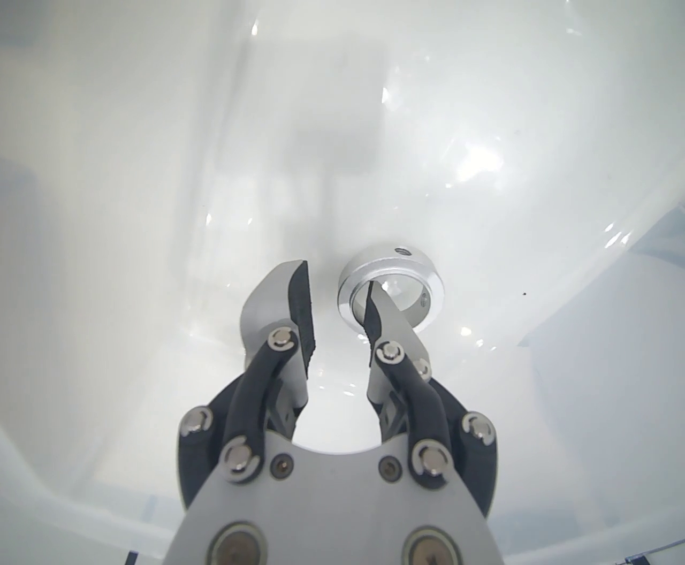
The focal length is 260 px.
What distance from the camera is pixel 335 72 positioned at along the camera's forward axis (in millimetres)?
81

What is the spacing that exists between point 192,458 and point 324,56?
123mm

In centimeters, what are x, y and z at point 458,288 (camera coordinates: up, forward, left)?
(-0.1, 13.7, -6.7)

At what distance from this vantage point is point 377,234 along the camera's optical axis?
0.117 metres

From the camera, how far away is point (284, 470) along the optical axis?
0.191ft

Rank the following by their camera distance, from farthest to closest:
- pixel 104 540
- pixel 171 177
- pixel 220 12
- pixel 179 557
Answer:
1. pixel 104 540
2. pixel 171 177
3. pixel 220 12
4. pixel 179 557

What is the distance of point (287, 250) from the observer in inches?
4.75

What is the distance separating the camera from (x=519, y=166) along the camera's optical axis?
100 mm

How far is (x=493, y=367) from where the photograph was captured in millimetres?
185

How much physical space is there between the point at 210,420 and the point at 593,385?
0.272 meters

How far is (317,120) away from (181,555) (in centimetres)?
12.2

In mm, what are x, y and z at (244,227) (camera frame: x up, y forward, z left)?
(26, 114, 40)

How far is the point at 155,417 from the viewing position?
220 millimetres

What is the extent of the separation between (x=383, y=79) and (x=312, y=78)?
0.078ft

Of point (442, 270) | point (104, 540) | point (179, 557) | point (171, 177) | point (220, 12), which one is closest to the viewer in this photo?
point (179, 557)

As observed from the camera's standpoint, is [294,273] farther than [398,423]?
Yes

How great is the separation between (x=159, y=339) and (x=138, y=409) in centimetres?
10.7

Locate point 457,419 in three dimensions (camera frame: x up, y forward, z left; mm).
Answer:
(-39, 73, -36)

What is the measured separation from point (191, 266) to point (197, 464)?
92 mm

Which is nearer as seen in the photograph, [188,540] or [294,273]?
[188,540]

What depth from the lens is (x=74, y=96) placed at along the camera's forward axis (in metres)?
0.081

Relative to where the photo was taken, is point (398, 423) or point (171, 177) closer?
point (398, 423)

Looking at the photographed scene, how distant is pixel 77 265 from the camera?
0.404 ft
